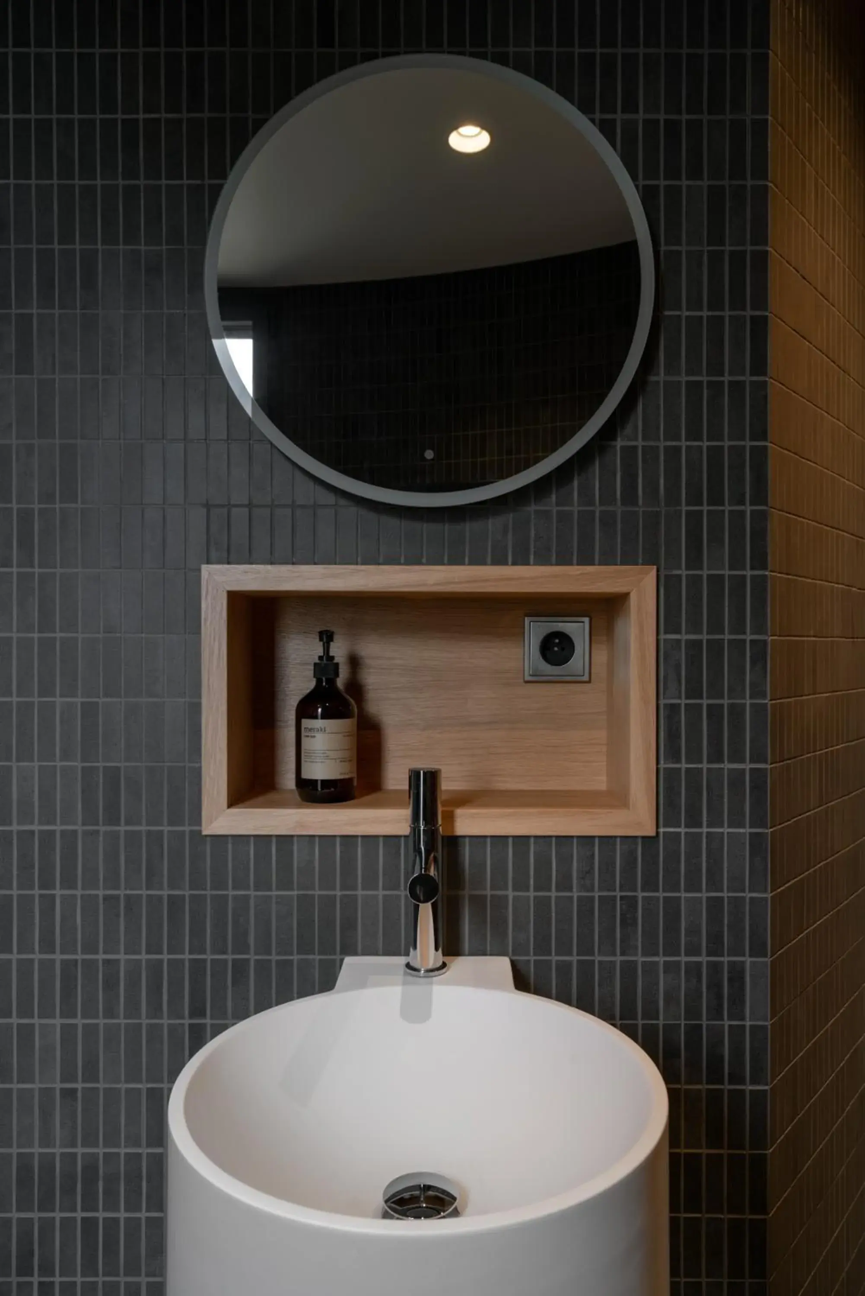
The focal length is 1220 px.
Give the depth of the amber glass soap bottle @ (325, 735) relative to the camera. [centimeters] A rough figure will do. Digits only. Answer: 145
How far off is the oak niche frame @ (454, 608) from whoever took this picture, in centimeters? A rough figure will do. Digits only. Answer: 155
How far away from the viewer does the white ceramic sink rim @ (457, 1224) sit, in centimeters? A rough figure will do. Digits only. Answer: 99
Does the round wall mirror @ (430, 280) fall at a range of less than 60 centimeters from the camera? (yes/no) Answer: no
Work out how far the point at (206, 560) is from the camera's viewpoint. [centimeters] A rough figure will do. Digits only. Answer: 145
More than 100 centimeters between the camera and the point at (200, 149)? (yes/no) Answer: yes
